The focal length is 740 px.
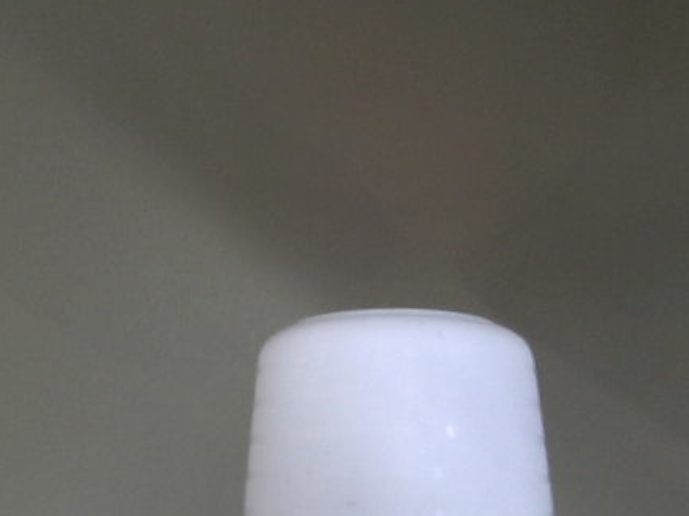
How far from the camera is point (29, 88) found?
0.625 ft

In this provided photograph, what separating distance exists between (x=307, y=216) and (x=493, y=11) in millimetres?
70

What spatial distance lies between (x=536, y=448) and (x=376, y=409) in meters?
0.03

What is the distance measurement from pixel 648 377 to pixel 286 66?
0.13 m

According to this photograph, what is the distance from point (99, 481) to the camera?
278 mm

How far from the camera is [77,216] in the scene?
0.21 m

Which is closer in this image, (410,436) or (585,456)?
(410,436)

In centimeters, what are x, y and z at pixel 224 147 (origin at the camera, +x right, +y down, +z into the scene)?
(-3.1, -2.8, 18.9)

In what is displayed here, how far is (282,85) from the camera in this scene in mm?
176

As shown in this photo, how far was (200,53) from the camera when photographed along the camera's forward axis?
0.577 ft

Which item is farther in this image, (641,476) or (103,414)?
(103,414)

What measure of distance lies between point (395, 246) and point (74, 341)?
11.3cm

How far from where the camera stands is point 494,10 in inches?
6.17

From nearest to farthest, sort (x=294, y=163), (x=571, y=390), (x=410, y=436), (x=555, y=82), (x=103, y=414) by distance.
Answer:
(x=410, y=436) → (x=555, y=82) → (x=294, y=163) → (x=571, y=390) → (x=103, y=414)

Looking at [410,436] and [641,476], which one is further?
[641,476]

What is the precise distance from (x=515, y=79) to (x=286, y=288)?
8.6cm

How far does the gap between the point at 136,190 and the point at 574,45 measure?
11.8 centimetres

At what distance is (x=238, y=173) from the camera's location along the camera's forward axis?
19.3cm

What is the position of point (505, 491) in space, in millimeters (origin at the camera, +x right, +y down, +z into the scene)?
(24, 34, 111)

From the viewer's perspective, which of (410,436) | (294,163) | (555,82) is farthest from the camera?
(294,163)

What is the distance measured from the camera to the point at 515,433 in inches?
4.64

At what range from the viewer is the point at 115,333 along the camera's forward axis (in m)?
0.23

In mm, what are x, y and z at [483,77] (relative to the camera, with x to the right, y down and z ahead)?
(31, -41, 165)
